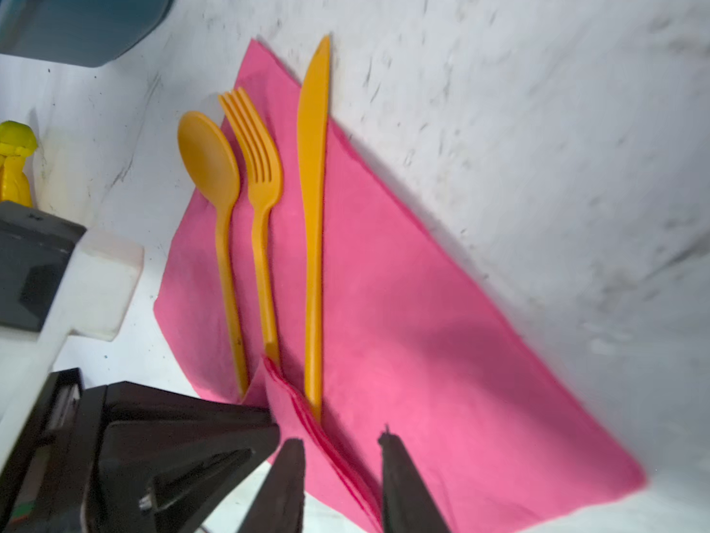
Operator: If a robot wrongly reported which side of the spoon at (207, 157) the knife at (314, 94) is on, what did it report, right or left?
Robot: left
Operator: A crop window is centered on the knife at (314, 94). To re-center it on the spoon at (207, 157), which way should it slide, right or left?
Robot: left
